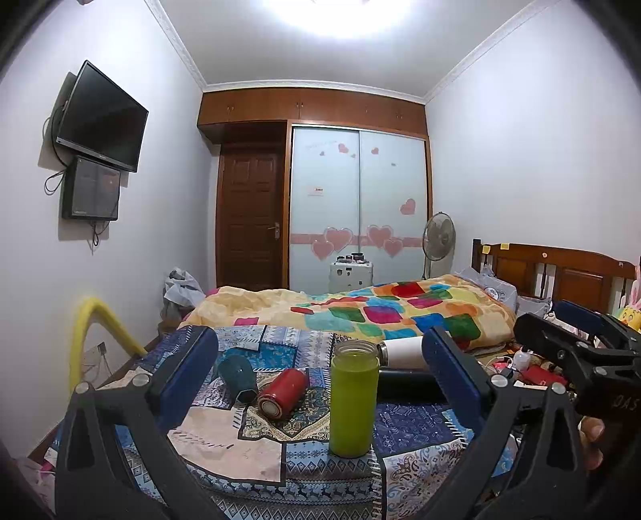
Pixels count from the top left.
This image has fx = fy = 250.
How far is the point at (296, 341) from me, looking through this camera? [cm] 74.7 centimetres.
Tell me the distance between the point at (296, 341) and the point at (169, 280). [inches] 59.3 inches.
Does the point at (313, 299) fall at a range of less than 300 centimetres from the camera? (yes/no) Yes.
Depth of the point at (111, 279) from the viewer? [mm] 1036 millimetres.
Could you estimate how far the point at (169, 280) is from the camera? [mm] 1718 millimetres.
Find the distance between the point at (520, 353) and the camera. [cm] 59.8 centimetres.
